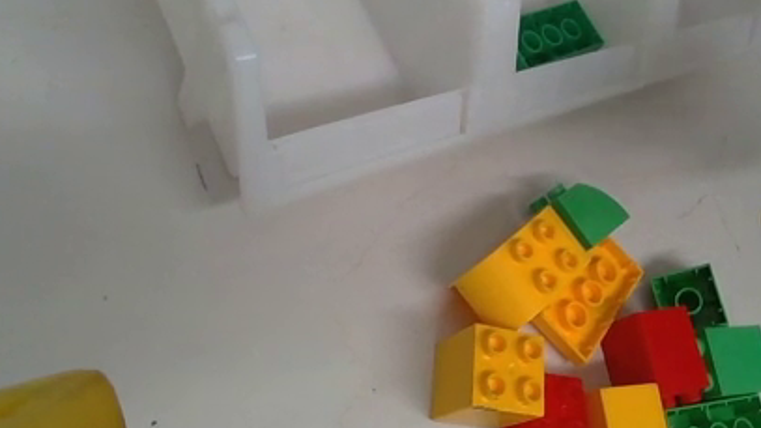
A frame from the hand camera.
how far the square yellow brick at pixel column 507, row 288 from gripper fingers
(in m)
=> About 0.213 m
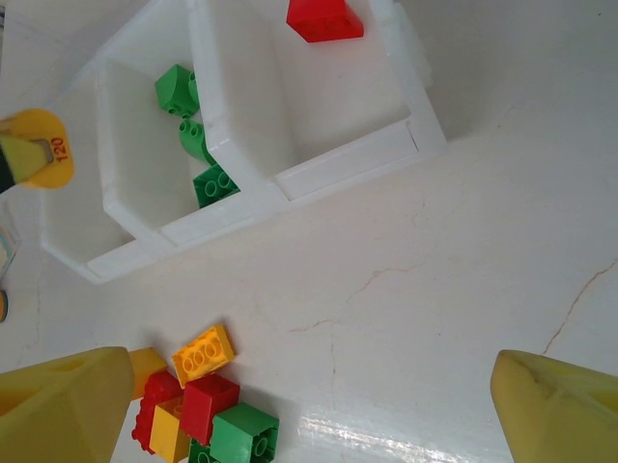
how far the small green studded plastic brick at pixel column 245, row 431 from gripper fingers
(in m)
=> About 0.209 m
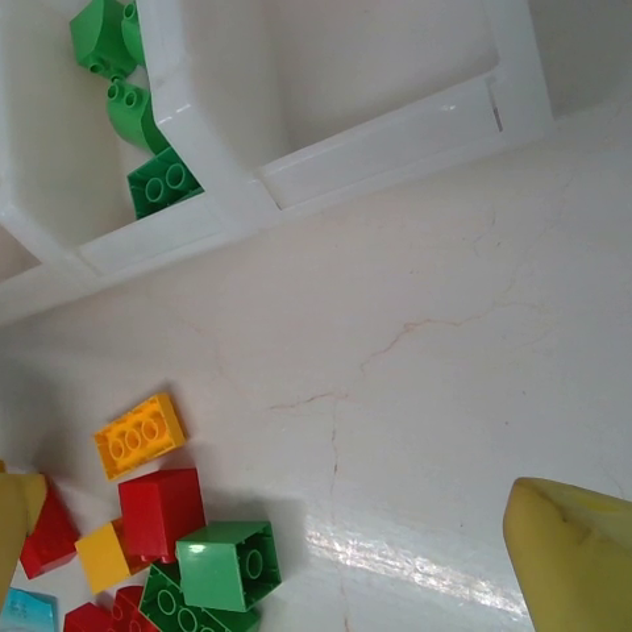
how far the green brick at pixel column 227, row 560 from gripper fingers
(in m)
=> About 0.169 m
